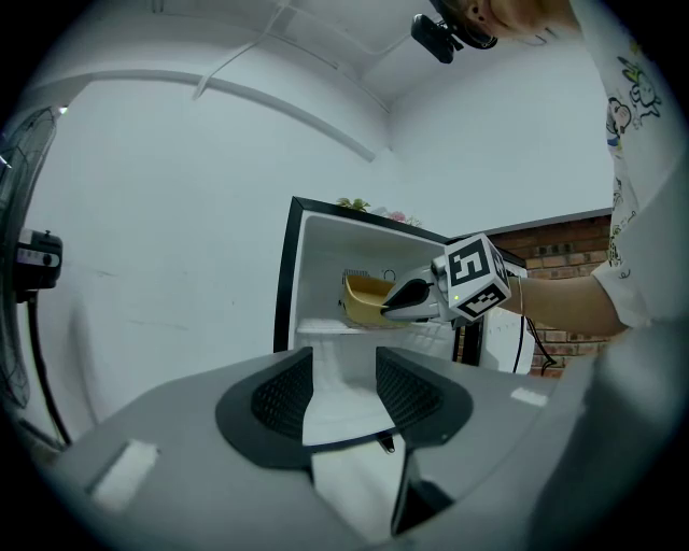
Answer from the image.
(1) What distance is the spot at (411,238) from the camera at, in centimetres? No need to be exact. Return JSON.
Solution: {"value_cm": 33}
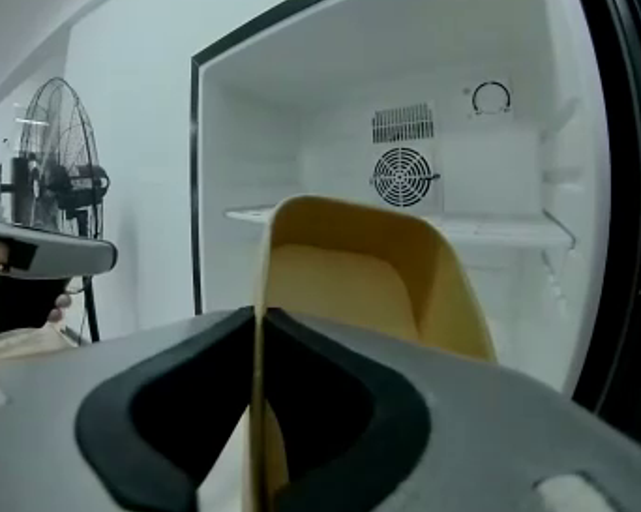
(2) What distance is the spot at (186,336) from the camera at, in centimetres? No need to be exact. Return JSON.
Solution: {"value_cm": 9}
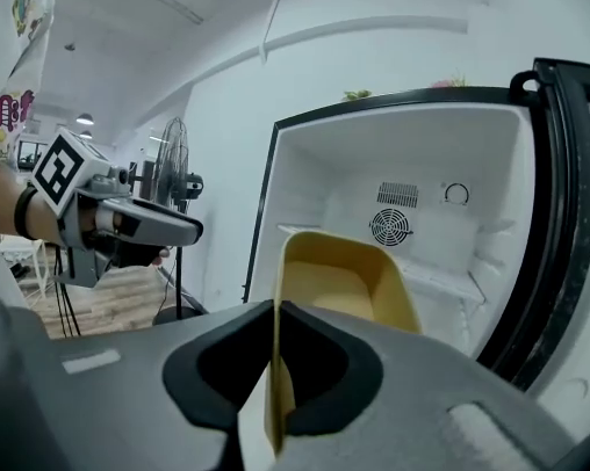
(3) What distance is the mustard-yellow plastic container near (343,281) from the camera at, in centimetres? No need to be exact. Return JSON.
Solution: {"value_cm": 16}
